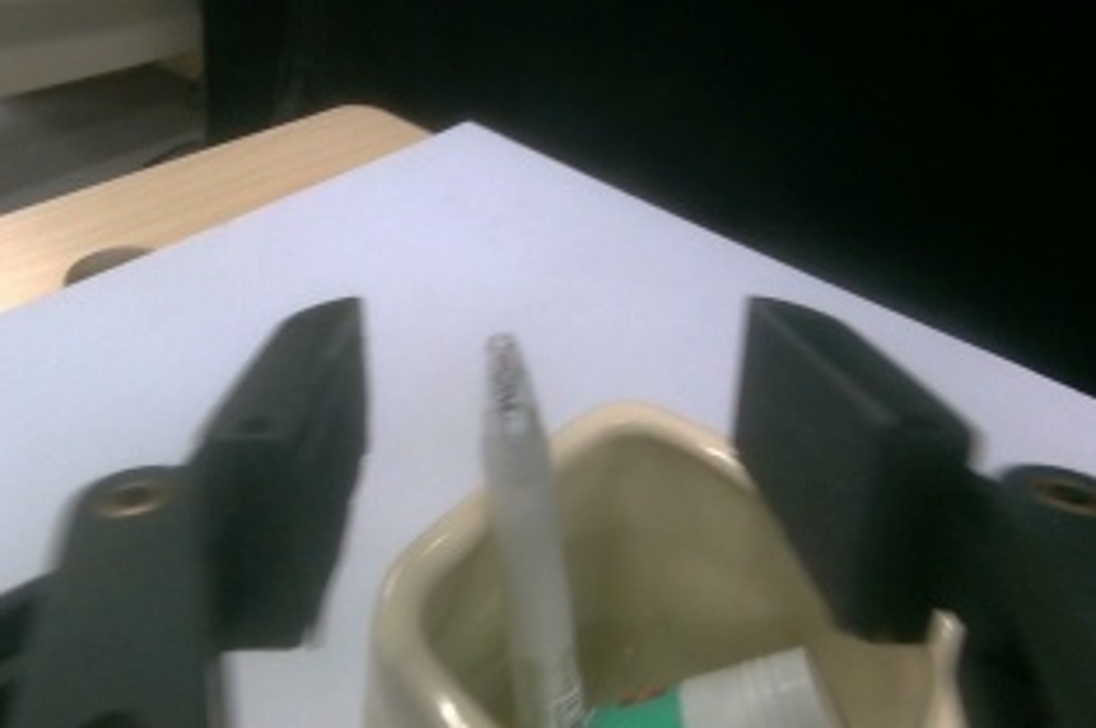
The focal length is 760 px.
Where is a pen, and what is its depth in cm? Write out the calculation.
Pixel: (519, 456)
Edges: (496, 536), (559, 529)
Size in pixels = sqrt((559 - 496)**2 + (536 - 529)**2) = 63 px
True size ~ 1.0 cm
Depth = focal length * true size / size in pixels = 760 * 1.0 / 63 = 12.1 cm
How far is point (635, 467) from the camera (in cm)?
15.9
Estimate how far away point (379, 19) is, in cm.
125.7
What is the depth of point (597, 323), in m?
0.357
